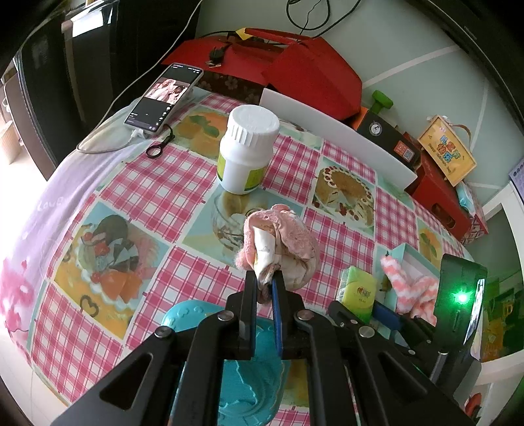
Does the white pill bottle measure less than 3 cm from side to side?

No

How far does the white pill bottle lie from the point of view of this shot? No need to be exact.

18 cm

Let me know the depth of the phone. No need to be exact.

26 cm

